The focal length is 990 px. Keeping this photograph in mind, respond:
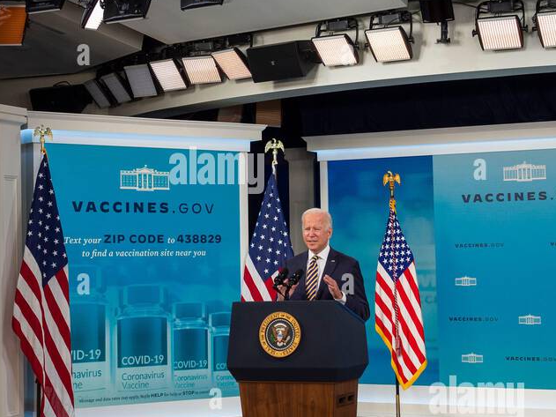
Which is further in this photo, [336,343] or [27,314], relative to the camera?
[27,314]

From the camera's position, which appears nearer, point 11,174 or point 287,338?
point 287,338

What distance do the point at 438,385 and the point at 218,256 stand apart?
2524 millimetres

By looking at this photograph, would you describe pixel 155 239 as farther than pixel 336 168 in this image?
No

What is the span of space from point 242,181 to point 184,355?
1.69 meters

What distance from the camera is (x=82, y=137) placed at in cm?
823

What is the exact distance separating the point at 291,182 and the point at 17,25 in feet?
12.9

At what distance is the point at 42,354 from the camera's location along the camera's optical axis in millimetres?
7497

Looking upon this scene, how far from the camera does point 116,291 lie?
27.0ft

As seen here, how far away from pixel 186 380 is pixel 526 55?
4112 mm

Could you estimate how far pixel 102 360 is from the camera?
812 centimetres

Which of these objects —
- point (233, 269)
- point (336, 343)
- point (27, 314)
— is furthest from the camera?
point (233, 269)

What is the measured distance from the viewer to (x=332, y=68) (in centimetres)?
960

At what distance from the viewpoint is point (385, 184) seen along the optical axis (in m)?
9.68

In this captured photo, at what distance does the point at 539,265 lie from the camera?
9.35 m

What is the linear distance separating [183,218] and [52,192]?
1400 millimetres

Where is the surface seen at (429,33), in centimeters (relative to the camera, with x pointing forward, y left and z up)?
(919, -138, 160)

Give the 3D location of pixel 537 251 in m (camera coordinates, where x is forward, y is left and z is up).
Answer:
(9.37, -2.40, -0.40)

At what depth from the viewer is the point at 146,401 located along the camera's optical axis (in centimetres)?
835

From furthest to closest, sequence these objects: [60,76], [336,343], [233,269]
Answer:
[60,76]
[233,269]
[336,343]

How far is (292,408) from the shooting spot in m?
4.92

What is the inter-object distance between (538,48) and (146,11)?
11.5ft

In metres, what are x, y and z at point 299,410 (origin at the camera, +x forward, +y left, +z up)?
(4.91, -0.10, -1.00)
